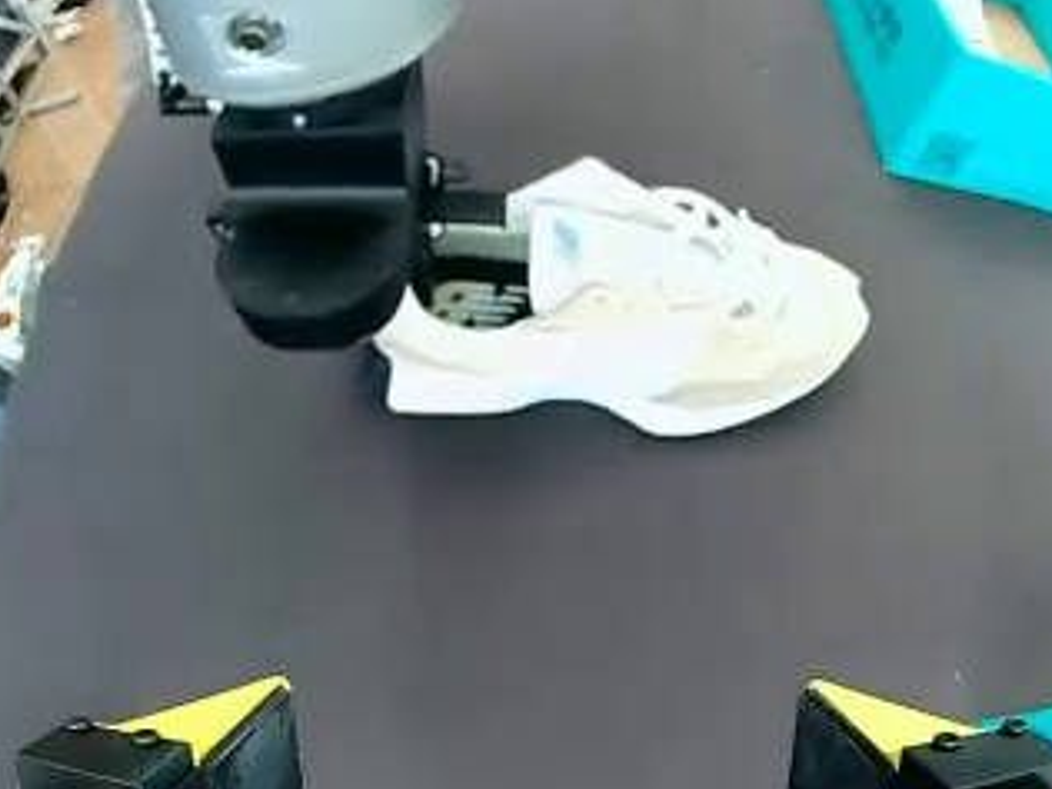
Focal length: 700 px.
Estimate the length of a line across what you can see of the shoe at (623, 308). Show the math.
Real size ≈ 12.3 cm
Edge pixels: (615, 412), (635, 180)
Size in the image = √((635 − 615)² + (412 − 180)²) = 233 px
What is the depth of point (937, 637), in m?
0.364
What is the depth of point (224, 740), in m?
0.085
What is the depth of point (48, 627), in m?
0.343
